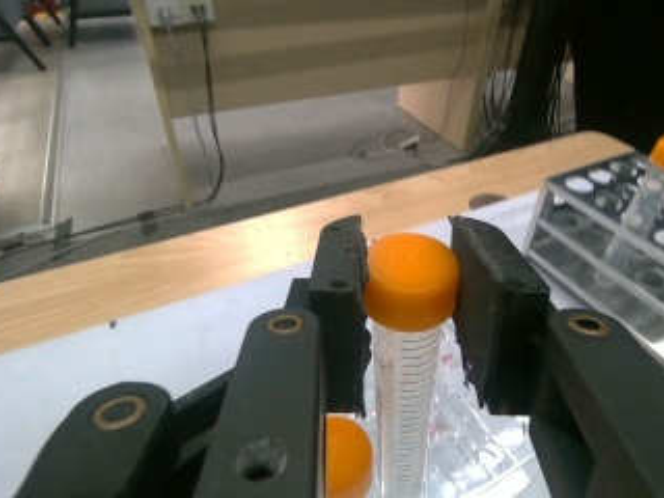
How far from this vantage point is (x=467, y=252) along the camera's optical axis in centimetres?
9.2

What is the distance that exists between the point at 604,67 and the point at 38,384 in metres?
1.442

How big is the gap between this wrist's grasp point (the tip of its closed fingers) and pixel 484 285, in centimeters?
3.2

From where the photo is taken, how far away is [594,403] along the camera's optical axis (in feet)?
0.175

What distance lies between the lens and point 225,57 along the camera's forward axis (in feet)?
4.405

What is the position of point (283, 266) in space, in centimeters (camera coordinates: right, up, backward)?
(-4.0, -1.5, -38.2)

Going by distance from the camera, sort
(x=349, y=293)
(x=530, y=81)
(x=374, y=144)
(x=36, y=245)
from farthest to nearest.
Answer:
(x=374, y=144) → (x=36, y=245) → (x=530, y=81) → (x=349, y=293)

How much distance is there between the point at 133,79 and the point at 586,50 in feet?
7.967

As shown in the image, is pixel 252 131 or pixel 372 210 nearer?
pixel 372 210

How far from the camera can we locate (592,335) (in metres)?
0.065

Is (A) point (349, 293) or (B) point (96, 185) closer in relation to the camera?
(A) point (349, 293)

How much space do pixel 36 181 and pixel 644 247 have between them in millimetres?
2055

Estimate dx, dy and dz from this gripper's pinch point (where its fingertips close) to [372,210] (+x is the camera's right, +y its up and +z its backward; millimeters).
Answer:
(23, 40, -332)

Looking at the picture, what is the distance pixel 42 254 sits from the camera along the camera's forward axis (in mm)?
1453

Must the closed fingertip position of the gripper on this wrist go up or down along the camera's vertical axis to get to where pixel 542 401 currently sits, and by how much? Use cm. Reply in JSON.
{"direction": "down", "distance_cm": 2.3}

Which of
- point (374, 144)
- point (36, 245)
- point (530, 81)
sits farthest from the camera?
point (374, 144)

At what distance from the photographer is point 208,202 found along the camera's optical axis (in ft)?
5.436

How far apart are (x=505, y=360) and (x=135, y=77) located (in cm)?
308.6

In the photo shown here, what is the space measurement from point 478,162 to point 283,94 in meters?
1.090

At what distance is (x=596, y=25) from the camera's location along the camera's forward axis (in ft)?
3.916

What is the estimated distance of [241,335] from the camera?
299mm

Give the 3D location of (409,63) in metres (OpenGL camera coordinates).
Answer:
(0.272, 0.646, -1.549)

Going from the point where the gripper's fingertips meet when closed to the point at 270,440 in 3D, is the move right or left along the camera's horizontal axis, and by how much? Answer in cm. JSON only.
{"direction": "left", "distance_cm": 2.4}

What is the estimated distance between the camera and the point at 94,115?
2307 millimetres

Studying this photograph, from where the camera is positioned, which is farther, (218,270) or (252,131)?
(252,131)

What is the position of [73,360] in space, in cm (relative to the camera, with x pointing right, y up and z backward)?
(-15.9, -6.8, -28.6)

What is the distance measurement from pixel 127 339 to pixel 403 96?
213.4cm
